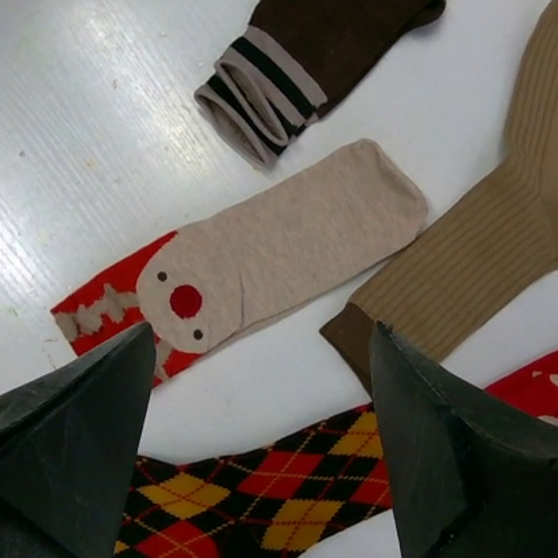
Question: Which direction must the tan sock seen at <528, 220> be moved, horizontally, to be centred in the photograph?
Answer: left

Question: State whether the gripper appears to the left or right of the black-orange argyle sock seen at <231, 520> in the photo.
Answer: right

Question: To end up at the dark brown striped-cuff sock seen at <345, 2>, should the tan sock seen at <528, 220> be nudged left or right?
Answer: left

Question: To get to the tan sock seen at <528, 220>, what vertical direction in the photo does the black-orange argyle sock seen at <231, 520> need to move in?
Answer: up

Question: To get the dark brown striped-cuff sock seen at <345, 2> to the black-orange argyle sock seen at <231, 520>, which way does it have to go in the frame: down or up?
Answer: down

